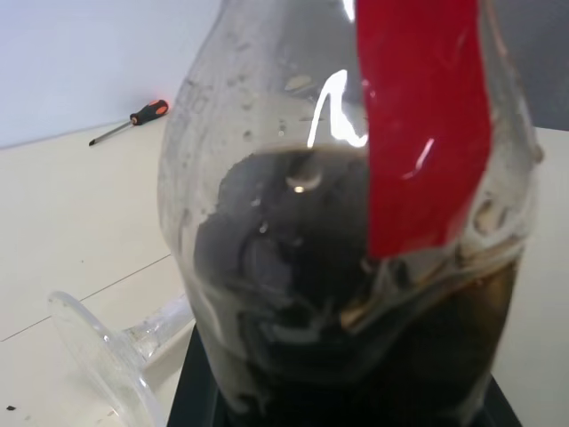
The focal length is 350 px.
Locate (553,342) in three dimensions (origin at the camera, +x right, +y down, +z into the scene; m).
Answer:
(0.133, 0.063, 0.171)

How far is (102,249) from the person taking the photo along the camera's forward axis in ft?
0.855

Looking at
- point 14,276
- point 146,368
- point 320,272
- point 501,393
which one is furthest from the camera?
point 14,276

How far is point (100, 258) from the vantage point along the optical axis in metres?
0.251

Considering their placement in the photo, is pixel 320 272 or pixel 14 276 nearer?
pixel 320 272

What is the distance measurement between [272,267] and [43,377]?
0.466 ft

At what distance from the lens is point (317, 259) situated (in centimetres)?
10.9

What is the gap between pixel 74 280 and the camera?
0.752ft

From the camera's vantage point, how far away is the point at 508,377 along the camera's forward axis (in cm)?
15.6

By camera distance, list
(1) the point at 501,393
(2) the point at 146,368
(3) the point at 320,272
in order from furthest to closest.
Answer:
(2) the point at 146,368 → (3) the point at 320,272 → (1) the point at 501,393

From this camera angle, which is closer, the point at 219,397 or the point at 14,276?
the point at 219,397

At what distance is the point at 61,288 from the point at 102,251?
42 mm

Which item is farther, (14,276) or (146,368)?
(14,276)

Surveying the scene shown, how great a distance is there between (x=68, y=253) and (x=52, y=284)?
36 millimetres

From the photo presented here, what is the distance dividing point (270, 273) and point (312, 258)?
1.4cm

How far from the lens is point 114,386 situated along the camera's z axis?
160 millimetres

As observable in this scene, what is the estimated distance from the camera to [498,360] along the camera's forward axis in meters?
0.162

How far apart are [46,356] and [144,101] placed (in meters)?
0.507

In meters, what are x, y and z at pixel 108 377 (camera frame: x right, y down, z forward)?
(-0.082, 0.076, 0.163)

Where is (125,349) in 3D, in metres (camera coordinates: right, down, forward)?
(-0.078, 0.066, 0.173)

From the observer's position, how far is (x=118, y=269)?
0.240 metres

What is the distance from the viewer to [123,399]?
155 millimetres
